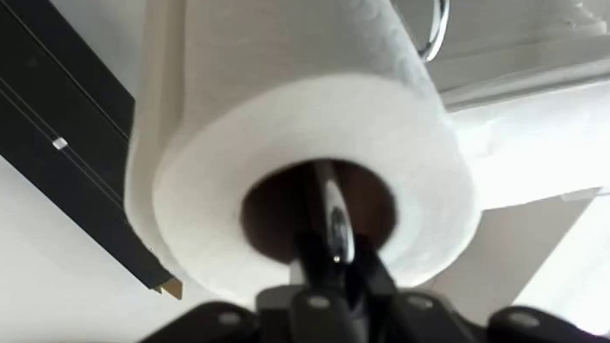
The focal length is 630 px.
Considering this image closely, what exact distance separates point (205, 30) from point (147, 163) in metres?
0.039

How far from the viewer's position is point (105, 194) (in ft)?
1.623

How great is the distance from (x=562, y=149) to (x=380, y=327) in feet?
0.921

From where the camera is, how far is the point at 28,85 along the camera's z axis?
428mm

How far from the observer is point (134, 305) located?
2.156 ft

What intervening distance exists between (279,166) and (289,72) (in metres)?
0.025

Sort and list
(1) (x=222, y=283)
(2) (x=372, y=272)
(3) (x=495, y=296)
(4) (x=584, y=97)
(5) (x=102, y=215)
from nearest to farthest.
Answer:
1. (2) (x=372, y=272)
2. (1) (x=222, y=283)
3. (4) (x=584, y=97)
4. (5) (x=102, y=215)
5. (3) (x=495, y=296)

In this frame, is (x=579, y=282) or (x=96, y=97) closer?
(x=96, y=97)

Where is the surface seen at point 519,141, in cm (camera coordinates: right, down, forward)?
(11.7, -1.6, 37.3)

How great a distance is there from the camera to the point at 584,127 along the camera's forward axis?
1.221 ft

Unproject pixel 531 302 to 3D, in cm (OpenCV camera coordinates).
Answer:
(20.5, 12.2, 61.2)

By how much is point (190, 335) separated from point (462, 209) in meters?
0.093

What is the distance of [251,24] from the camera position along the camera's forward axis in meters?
0.163

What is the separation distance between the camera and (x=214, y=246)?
0.174m

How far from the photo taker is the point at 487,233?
2.141ft

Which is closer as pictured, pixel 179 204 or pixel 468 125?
pixel 179 204

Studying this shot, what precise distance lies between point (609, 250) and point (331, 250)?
496mm

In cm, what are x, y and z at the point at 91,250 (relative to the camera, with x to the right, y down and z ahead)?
(-21.0, 7.8, 60.0)

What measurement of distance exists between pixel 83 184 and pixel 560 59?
33.9cm

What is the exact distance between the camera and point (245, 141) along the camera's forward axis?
156 millimetres

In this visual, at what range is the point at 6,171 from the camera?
20.93 inches

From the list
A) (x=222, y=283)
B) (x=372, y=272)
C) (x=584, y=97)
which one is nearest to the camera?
(x=372, y=272)

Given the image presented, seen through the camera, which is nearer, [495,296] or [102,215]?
[102,215]
